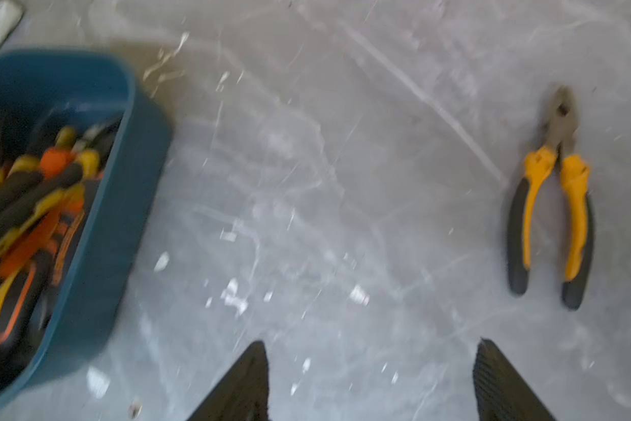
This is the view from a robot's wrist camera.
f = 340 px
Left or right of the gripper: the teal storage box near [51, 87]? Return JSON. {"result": "left"}
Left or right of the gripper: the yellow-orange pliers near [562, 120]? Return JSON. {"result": "right"}
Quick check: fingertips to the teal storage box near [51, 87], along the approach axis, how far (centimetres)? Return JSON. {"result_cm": 24.3}
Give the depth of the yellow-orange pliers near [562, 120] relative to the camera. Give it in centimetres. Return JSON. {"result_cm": 28.3}
